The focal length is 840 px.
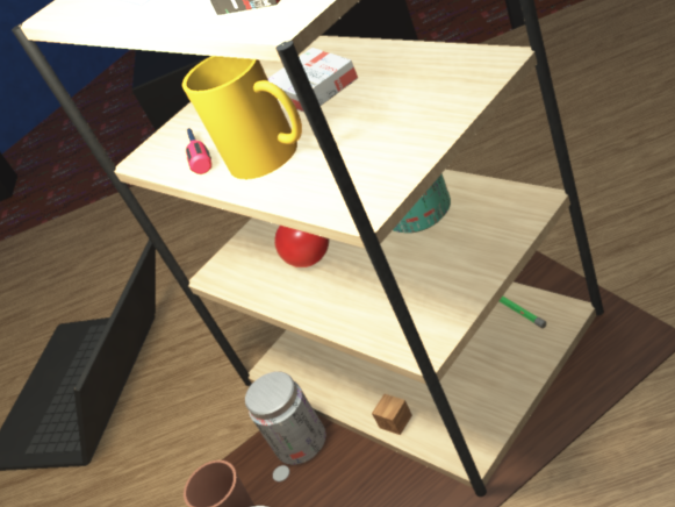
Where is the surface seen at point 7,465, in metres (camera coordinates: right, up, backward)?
(-0.508, -0.326, -1.295)

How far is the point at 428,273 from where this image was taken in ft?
3.19

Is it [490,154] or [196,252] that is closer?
[490,154]

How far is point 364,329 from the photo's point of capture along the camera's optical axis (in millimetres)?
943

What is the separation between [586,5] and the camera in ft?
5.66

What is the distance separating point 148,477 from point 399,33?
77.46 inches

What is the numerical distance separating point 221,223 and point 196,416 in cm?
46.7

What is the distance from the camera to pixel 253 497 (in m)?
1.09

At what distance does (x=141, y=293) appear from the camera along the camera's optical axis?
51.97 inches

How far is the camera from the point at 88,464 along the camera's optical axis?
1.25 m

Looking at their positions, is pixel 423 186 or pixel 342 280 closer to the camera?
pixel 423 186

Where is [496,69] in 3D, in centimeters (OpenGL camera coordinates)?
(16.5, 19.1, -86.9)

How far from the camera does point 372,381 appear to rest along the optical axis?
115.0cm

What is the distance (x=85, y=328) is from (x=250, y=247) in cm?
50.1

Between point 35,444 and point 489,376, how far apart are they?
28.13 inches

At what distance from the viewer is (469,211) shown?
103.0 cm
